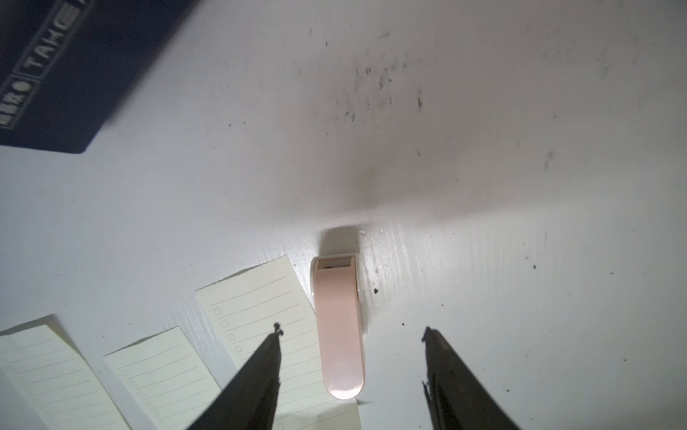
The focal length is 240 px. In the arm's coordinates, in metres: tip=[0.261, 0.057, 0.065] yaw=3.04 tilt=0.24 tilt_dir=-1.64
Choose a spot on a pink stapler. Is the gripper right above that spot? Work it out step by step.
Pink stapler: at (339, 327)
Where the gripper would land: (351, 302)
Error right in the picture ~ -0.006 m
Error up in the picture ~ -0.014 m
Picture right, in the arm's axes = (cos(yaw), sin(yaw)) = (cos(3.04), sin(3.04)) = (-0.995, 0.101)
Picture up, in the arm's axes = (-sin(yaw), cos(yaw)) = (-0.101, -0.995)
Move = error right * picture right + error up * picture up = -0.006 * (-0.995, 0.101) + (-0.014) * (-0.101, -0.995) = (0.007, 0.013) m
Target = tip + move = (0.261, 0.057) + (0.007, 0.013) = (0.268, 0.070) m
Length of the move = sqrt(0.007**2 + 0.013**2) = 0.015 m
Lined up (within 0.02 m)? 0.015 < 0.02, so yes
